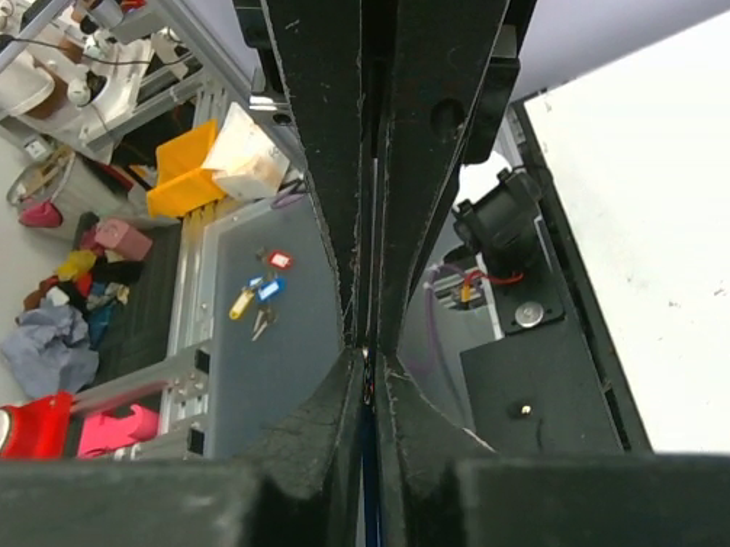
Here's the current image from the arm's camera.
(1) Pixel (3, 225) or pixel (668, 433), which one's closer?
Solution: Pixel (668, 433).
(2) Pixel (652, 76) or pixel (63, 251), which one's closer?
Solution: Pixel (652, 76).
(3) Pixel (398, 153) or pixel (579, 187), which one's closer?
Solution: Pixel (398, 153).
